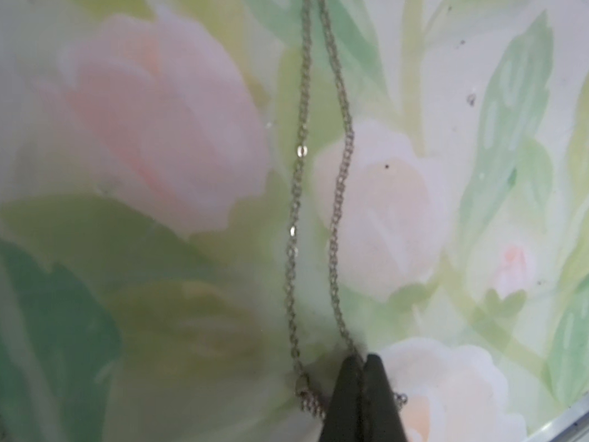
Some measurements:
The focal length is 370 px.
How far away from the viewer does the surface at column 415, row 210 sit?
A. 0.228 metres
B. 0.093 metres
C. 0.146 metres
B

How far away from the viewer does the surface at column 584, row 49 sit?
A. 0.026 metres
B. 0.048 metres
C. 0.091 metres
C

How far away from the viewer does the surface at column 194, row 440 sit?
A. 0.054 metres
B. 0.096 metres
B

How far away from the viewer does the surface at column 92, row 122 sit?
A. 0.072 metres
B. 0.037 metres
A

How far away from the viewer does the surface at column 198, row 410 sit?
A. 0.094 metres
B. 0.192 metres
A

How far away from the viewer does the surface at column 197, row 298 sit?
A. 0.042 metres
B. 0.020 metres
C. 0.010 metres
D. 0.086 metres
D

